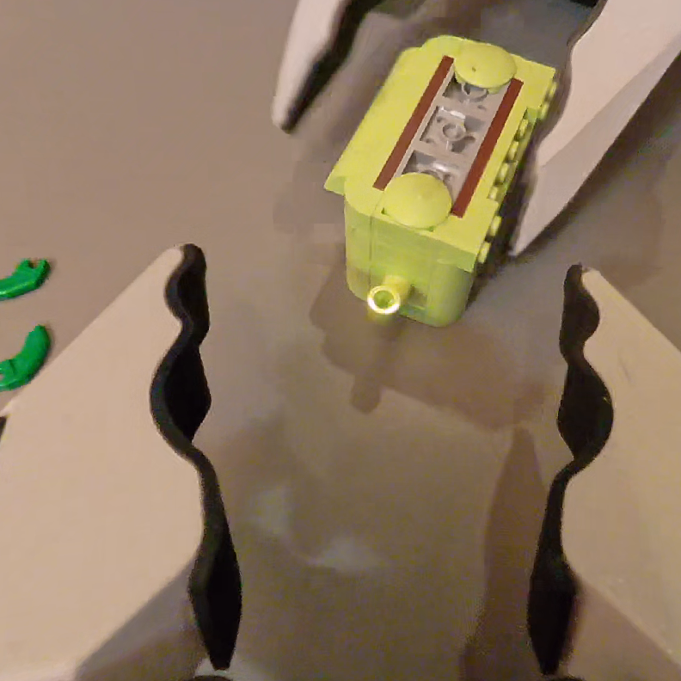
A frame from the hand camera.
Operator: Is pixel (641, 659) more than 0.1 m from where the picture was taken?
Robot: No
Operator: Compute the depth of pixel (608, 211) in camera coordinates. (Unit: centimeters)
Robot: Approximately 20.6 cm.
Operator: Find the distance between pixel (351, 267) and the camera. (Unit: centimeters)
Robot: Somewhere near 18.2 cm.
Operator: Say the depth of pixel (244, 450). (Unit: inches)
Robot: Looks like 6.9 in.
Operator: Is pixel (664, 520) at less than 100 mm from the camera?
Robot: Yes
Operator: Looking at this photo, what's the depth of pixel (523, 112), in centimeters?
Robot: Pixel (523, 112) sits about 17.1 cm away.
